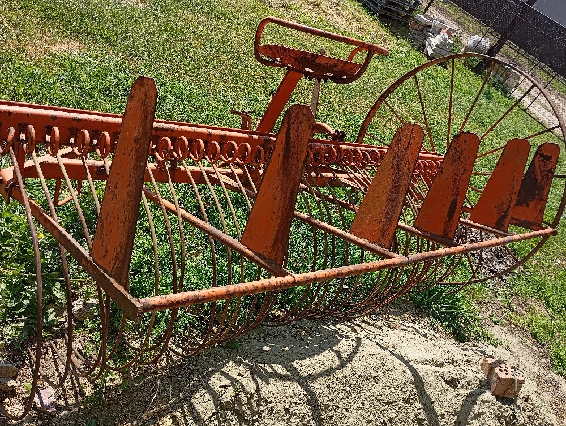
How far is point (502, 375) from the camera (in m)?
1.990
